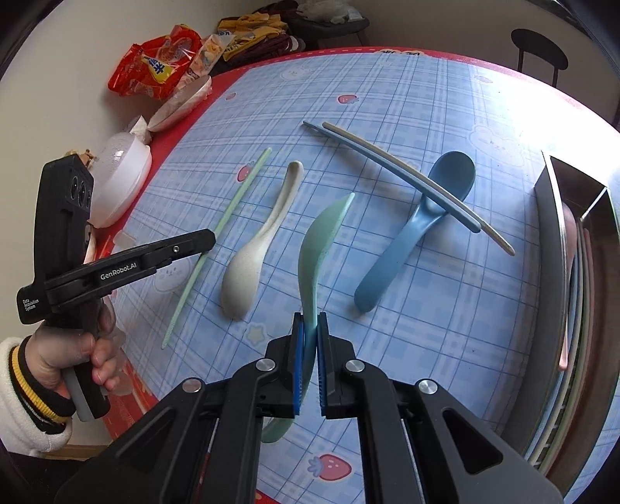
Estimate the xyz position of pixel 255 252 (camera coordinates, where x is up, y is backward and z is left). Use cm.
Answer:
(0.4, -19.1, 4.3)

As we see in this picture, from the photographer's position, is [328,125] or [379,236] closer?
[379,236]

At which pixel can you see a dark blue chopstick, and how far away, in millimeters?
[396,170], 172 millimeters

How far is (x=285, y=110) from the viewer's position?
0.288 meters

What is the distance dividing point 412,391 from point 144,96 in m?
0.870

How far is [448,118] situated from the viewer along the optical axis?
19.5 centimetres

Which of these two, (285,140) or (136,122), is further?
(136,122)

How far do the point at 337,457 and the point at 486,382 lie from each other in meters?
0.112

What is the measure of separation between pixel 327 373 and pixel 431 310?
100mm

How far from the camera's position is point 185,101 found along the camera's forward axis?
17.78 inches

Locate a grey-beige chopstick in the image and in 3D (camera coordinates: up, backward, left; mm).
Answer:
(441,190), at (49, -150, -98)

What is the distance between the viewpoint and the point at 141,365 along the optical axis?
0.671 ft

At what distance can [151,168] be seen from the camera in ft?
1.240

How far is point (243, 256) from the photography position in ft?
0.615

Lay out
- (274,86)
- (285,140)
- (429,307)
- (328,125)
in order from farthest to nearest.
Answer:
(274,86), (285,140), (328,125), (429,307)

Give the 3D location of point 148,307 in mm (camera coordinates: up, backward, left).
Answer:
(-59, -232, 189)

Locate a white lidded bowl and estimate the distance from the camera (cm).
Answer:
(120,174), 30.0 cm

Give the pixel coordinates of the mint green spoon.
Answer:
[317, 248]

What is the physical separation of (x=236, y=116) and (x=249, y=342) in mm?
345

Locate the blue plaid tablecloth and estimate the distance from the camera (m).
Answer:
[445,329], 0.133 m

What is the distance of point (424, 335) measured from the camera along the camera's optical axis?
137 mm

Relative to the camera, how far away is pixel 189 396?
5.8 centimetres
